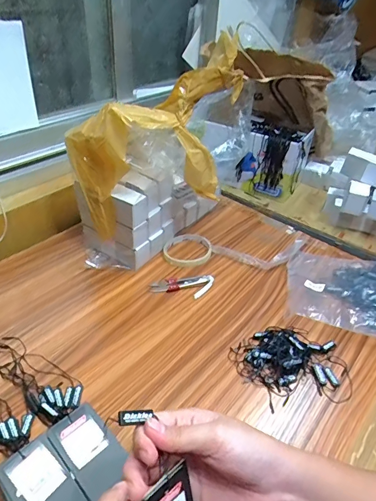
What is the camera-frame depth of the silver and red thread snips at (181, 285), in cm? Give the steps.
Edges: (150, 289), (213, 282)
Real size parallel to the image plane ≈ 10.3 cm
Size in the image = √((213 - 150)² + (289 - 282)²) = 63 px
Focal length ≈ 370 px
Depth = focal length · real size / size in the image = 370 · 10.3 / 63 = 60.5 cm
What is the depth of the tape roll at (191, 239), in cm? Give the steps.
Edges: (162, 250), (212, 250)
Real size parallel to the image plane ≈ 8.9 cm
Size in the image = 212 - 162 = 50 px
Depth = focal length · real size / size in the image = 370 · 8.9 / 50 = 65.9 cm
